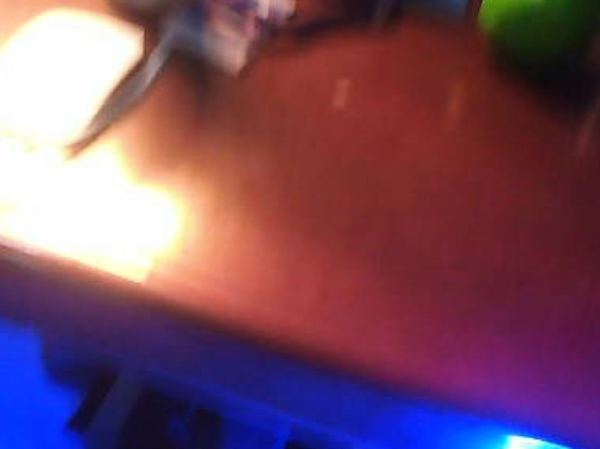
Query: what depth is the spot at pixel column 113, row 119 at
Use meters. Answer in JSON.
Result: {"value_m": 0.381}
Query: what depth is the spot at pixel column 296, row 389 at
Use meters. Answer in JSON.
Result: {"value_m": 0.322}
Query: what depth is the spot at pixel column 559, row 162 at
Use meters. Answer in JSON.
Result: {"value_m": 0.425}
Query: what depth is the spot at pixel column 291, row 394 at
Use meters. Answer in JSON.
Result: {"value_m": 0.325}
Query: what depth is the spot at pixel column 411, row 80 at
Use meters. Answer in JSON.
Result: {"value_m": 0.461}
